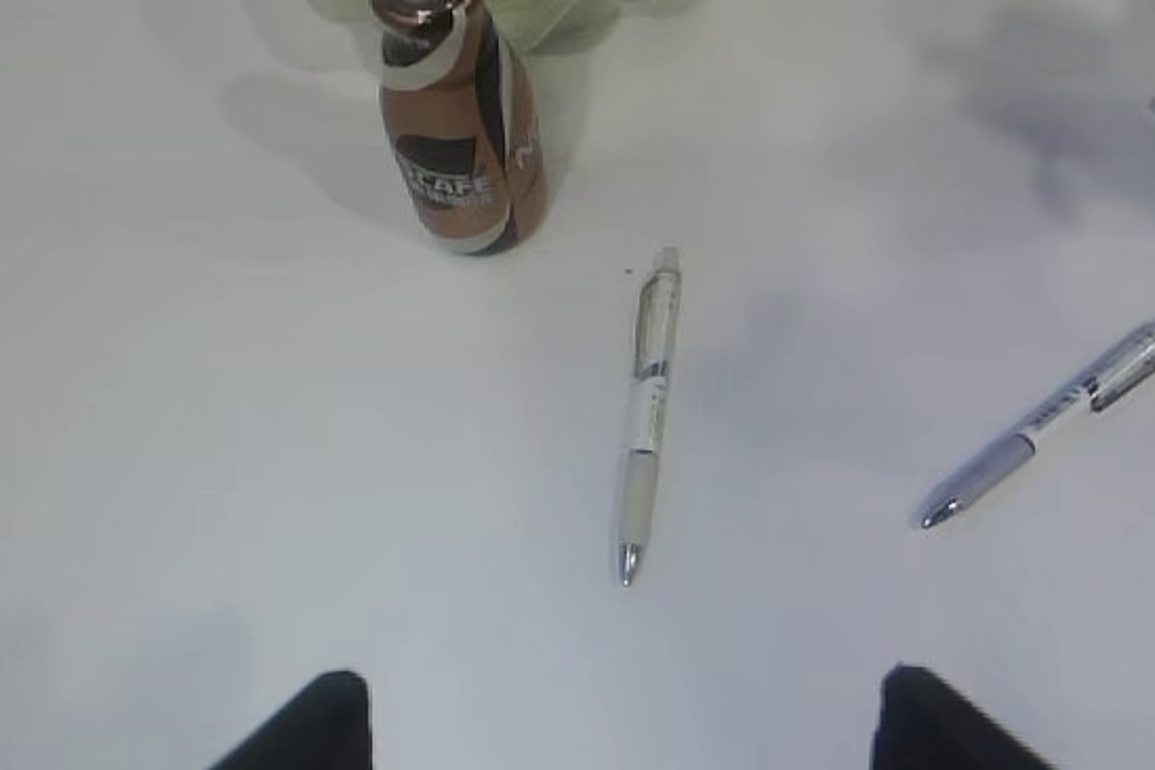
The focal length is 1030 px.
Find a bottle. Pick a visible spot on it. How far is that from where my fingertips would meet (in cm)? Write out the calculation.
Where the fingertips would meet: at (622, 743), depth ~ 12.0 cm
Bottle: at (459, 104), depth ~ 35.9 cm
Forward = object depth - fingertip depth = 35.9 - 12.0 = 23.9 cm
Right of the fingertips ~ -5.2 cm
Down from the fingertips ~ -15.8 cm
Distance = sqrt(forward**2 + right**2 + down**2) = sqrt(23.9**2 + (-5.2)**2 + (-15.8)**2) = 29.1 cm
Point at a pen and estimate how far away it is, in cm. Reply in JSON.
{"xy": [1122, 369], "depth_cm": 42.3}
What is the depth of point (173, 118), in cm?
47.5
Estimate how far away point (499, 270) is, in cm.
45.0
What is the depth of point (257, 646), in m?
0.406
